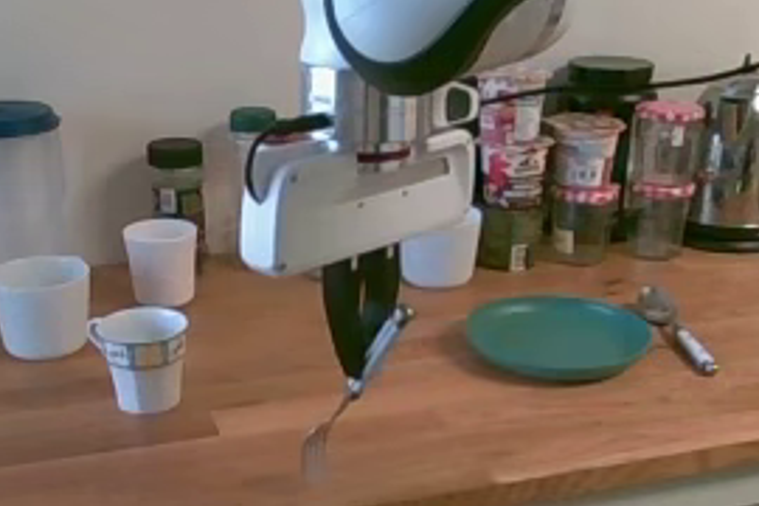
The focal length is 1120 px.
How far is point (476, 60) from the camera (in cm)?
61.0
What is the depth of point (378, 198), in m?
0.77
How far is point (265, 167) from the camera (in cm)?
71.0
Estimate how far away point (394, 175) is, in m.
0.78
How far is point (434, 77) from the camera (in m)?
0.59
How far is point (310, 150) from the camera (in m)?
0.72
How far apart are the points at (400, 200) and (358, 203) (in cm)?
4.1
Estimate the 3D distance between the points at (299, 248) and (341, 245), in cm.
3.9
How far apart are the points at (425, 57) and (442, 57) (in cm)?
0.9
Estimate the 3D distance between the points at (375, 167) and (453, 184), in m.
0.08
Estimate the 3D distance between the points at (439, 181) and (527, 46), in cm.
16.7
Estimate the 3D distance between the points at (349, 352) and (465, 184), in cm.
15.0
